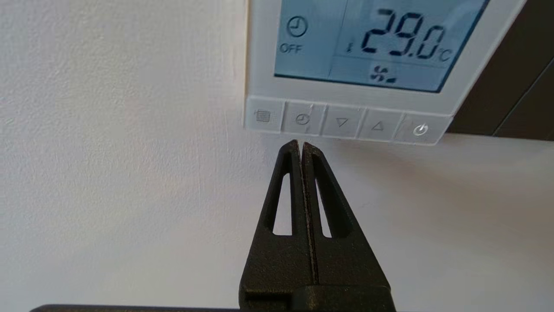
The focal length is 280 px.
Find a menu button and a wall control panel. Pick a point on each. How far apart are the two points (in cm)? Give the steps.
Menu button: pixel (262, 116), depth ≈ 11.3 cm
Wall control panel: pixel (346, 65), depth ≈ 10.0 cm
Difference in the image plane ≈ 3.5 cm
Depth difference = 11.3 − 10.0 = 1.3 cm
Distance = √(difference in the image plane² + depth difference²) = √(3.5² + 1.3²) = 3.7 cm
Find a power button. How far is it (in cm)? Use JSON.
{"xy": [420, 129], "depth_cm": 11.7}
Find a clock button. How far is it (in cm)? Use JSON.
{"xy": [303, 119], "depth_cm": 11.4}
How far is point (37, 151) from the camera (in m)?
0.141
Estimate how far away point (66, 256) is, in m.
0.201
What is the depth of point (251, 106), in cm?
10.9
